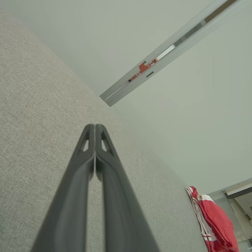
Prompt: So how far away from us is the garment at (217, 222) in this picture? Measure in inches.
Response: 22.1 inches from the camera.

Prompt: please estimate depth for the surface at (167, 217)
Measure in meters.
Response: Approximately 0.400 meters.

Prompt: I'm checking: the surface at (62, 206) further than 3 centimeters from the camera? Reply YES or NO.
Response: YES

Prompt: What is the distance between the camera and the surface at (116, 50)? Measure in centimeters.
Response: I'd estimate 70.4 centimeters.

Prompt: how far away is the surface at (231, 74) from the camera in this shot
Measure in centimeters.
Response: Estimated at 79.0 centimeters.

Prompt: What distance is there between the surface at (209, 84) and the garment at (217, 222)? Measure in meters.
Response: Roughly 0.533 meters.

